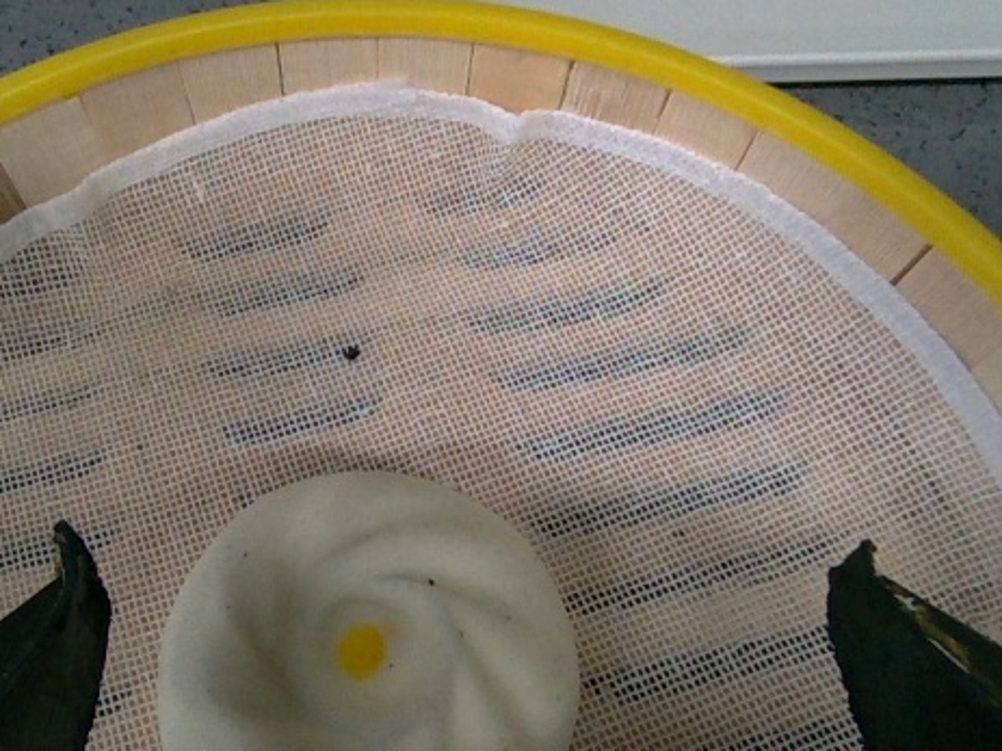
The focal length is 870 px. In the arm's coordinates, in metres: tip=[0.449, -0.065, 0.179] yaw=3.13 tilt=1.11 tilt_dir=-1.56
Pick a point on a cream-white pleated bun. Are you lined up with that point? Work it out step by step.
Cream-white pleated bun: at (371, 680)
Where the gripper would land if it went straight down: (455, 606)
Gap right in the picture ≈ -0.010 m
Gap up in the picture ≈ -0.009 m
Picture right, in the arm's axes = (cos(yaw), sin(yaw)) = (cos(3.13), sin(3.13)) = (-1.000, 0.012)
Picture up, in the arm's axes = (-sin(yaw), cos(yaw)) = (-0.012, -1.000)
Move = gap right × picture right + gap up × picture up = -0.010 × (-1.000, 0.012) + (-0.009) × (-0.012, -1.000) = (0.010, 0.009) m
Goal = tip + move = (0.449, -0.065) + (0.010, 0.009) = (0.459, -0.056) m
Length of the move = √(0.010² + 0.009²) = 0.013 m
Lined up (within 0.02 m)? 0.013 < 0.02, so yes
